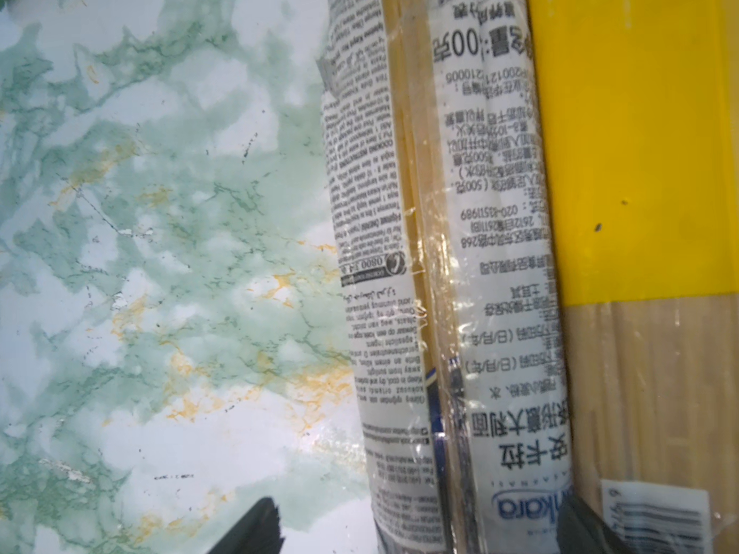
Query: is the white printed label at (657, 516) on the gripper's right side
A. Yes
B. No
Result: A
